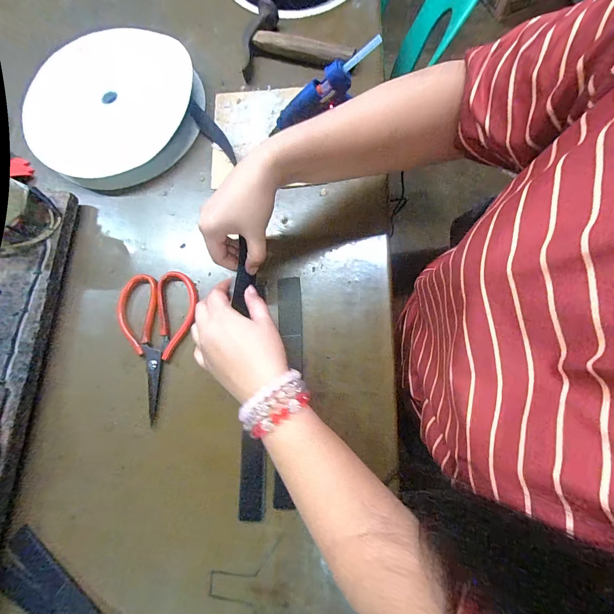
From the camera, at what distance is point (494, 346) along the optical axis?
7.82 inches

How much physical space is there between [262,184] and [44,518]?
16.64 inches

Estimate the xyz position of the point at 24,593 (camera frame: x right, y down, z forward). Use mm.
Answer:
(-287, 292, 305)

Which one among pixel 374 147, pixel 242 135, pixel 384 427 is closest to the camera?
pixel 374 147

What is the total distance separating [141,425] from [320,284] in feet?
0.871

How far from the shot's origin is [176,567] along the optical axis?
303mm

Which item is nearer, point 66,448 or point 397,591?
point 397,591

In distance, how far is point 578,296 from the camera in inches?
6.13

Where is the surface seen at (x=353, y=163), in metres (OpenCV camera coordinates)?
(0.046, -0.143, 0.299)

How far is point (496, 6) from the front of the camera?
122.8 centimetres

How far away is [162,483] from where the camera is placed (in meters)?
0.326

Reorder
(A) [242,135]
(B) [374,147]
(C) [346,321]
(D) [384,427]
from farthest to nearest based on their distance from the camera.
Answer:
(A) [242,135], (C) [346,321], (D) [384,427], (B) [374,147]

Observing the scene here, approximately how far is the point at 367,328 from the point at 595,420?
0.226m

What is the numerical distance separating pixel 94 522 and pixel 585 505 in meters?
0.425

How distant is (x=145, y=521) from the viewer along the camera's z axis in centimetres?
31.6

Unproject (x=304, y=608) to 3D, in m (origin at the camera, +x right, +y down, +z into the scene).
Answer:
(-0.003, 0.295, 0.294)

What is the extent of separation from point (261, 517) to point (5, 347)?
35.1 cm

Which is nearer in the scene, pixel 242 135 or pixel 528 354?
pixel 528 354

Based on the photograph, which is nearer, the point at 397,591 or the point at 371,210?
the point at 397,591

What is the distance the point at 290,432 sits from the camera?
0.762 ft

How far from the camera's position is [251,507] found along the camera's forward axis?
12.49 inches

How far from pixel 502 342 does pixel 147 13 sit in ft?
3.727

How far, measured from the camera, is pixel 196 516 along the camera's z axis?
0.315m
